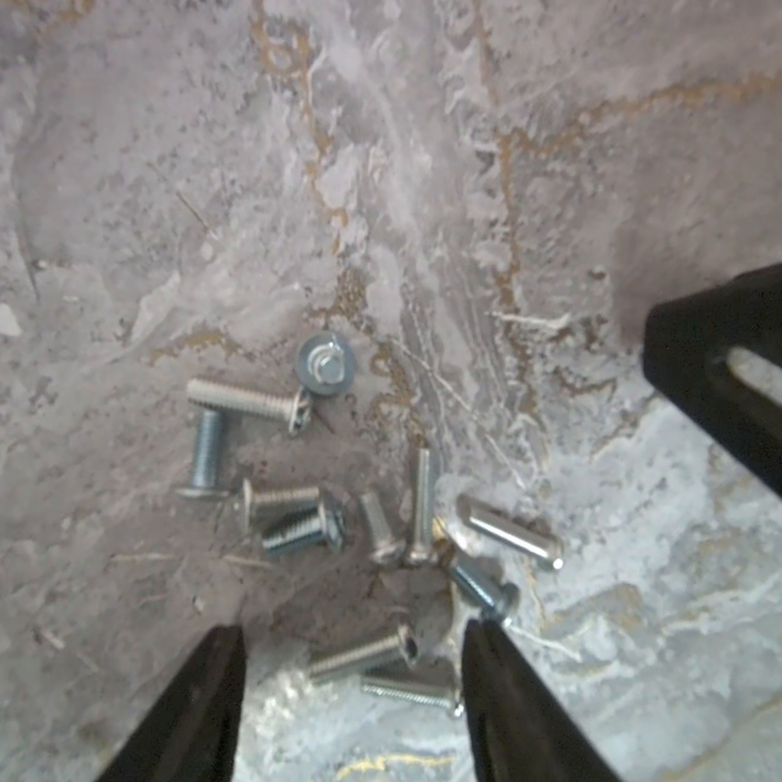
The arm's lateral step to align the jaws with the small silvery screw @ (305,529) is 0.010 metres left.
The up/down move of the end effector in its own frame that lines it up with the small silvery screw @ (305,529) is 0.018 metres up.
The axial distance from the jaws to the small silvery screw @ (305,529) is 0.009 metres.
